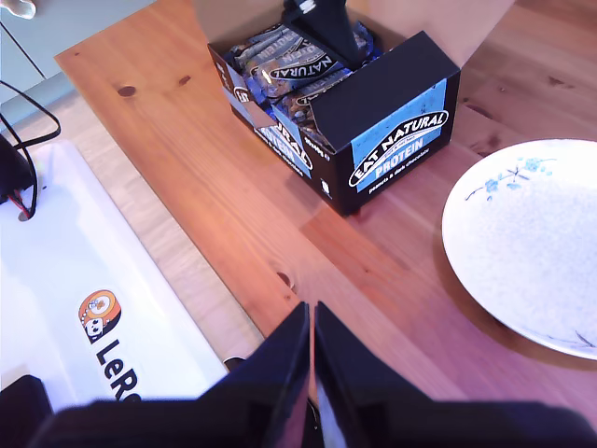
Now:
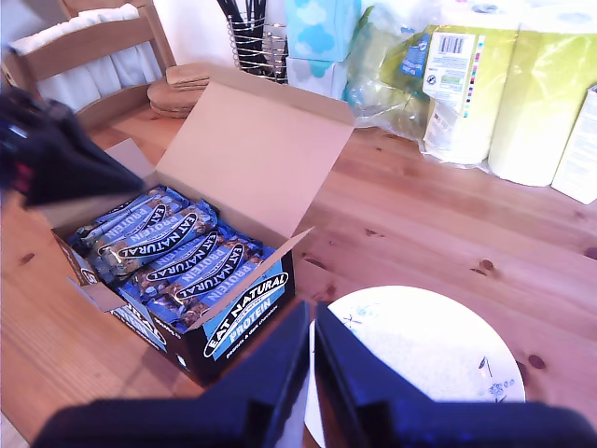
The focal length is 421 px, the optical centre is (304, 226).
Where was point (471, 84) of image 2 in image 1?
out of view
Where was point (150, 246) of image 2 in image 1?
[301, 69]
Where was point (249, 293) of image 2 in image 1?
[403, 126]
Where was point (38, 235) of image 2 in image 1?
[193, 59]
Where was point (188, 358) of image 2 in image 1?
[333, 184]
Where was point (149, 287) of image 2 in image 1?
[298, 111]
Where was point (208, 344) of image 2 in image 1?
[354, 174]
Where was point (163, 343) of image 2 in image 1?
[309, 167]
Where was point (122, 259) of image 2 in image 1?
[274, 79]
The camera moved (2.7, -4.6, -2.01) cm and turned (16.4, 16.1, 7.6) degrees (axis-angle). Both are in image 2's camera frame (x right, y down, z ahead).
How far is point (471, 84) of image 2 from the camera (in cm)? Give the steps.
In image 1: out of view, so can't triangulate
Depth ≈ 56.2 cm
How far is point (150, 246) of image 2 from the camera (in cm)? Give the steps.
In image 1: (301, 69)
Lens distortion: small
With the camera's turn undone = (301, 69) rotated by (-16.4, -16.1, -7.6) degrees = (170, 202)
Parallax in y = 202 − 246 = -44 px
Pixels from centre = 202 − 226 = -24 px
Depth = (focal length × move down − pixels from centre × move ahead) / parallax = (421 × (-4.6) − (-24) × (-2.01)) / (-44) = (-1936.6 − 48.24) / (-44) = -1984.84 / (-44) = 45.1 cm
